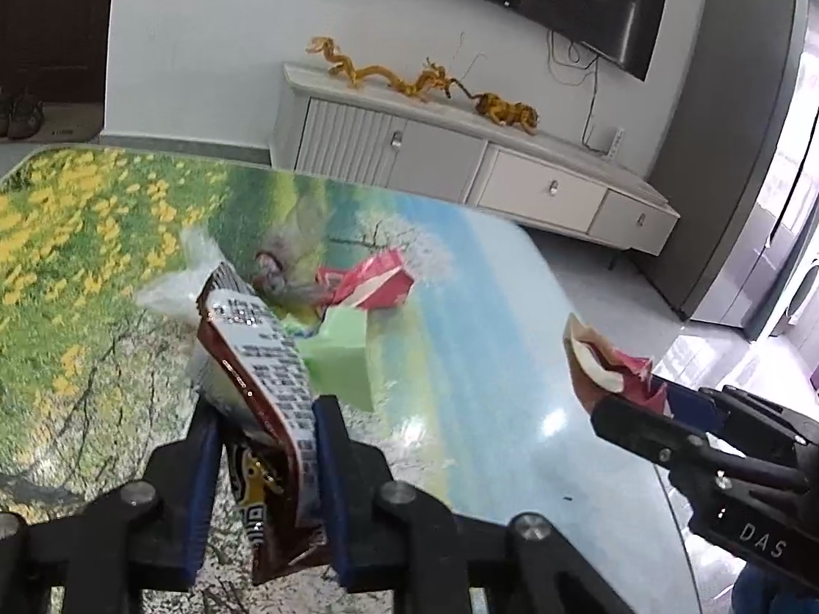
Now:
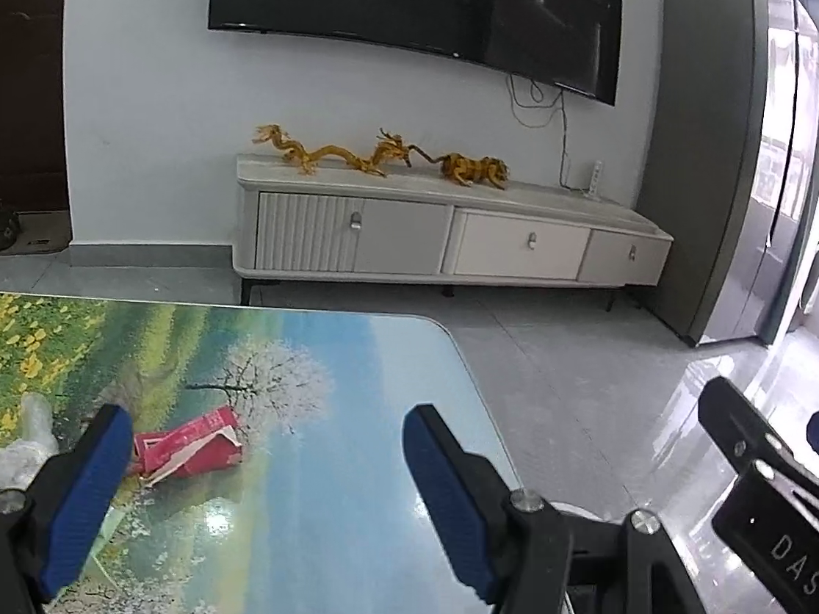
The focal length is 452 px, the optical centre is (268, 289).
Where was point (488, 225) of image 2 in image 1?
[516, 165]
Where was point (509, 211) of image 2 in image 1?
[537, 156]
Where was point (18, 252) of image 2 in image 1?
[42, 140]
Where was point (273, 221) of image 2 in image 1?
[319, 128]
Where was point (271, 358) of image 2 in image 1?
[395, 227]
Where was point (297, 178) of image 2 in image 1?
[347, 90]
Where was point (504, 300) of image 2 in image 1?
hidden
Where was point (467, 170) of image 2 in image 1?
[502, 111]
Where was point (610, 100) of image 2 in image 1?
[640, 75]
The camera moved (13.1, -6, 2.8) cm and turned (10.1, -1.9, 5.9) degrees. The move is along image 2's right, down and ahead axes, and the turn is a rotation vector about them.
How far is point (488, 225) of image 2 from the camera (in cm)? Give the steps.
Match in image 1: (516, 165)
Lens distortion: too large to triangulate
Estimated depth ≈ 127.4 cm
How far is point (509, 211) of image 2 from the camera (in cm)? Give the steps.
Match in image 1: (537, 156)
Lens distortion: too large to triangulate
Estimated depth ≈ 125.4 cm
